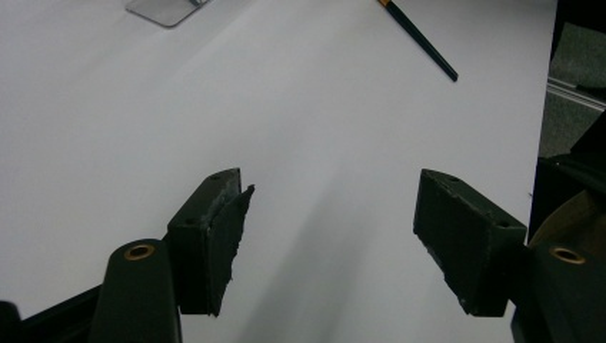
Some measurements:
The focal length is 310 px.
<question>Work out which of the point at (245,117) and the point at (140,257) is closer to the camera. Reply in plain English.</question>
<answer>The point at (245,117) and the point at (140,257) differ in depth, and the closer of them is the point at (140,257).</answer>
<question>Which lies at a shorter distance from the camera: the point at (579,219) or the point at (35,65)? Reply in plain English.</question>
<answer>Of the point at (579,219) and the point at (35,65), the one in front from the camera's view is the point at (35,65).</answer>
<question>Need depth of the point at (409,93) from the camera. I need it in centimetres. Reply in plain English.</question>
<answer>The distance from the camera to the point at (409,93) is 24.7 cm.</answer>
